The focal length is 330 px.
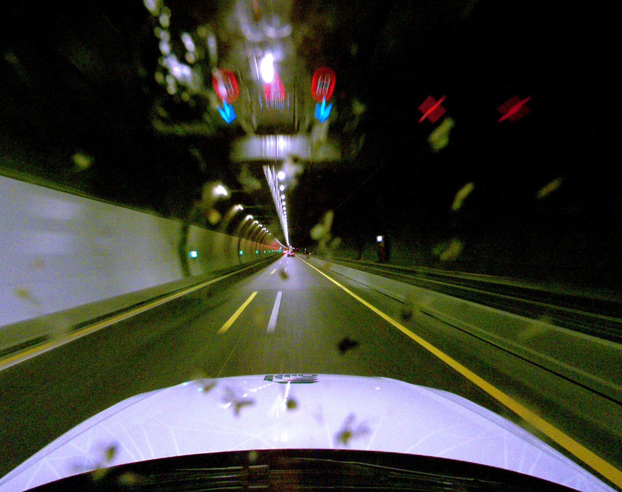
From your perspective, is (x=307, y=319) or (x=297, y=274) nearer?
(x=307, y=319)

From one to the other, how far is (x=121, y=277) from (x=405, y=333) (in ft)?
31.6

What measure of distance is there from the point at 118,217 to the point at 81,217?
1922mm

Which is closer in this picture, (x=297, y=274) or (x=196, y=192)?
(x=196, y=192)

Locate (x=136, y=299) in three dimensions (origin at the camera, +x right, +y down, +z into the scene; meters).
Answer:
(-5.38, 1.62, 9.64)

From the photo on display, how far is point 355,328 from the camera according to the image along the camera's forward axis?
646 centimetres

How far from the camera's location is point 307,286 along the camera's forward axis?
14103 millimetres

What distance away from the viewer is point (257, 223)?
42.1 m

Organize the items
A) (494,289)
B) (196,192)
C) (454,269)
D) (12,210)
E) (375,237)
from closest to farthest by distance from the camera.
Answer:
1. (12,210)
2. (494,289)
3. (196,192)
4. (454,269)
5. (375,237)

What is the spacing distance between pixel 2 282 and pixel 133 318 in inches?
103

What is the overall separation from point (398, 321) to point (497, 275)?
11906 millimetres

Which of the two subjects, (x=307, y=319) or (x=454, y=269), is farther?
(x=454, y=269)

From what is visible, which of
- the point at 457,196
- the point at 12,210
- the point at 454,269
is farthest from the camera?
the point at 454,269

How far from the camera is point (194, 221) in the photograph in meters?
19.2

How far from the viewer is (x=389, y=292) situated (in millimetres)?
10807

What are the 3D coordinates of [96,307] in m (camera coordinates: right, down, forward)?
(-5.71, 1.60, 8.25)

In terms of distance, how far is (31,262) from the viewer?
711 cm

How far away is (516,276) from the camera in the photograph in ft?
53.3

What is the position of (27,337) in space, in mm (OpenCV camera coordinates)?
(-4945, 1563, 5320)

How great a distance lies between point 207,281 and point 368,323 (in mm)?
11720

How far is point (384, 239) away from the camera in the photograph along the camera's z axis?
119 feet

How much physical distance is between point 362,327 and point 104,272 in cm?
835

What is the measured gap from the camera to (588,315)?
25.4 ft
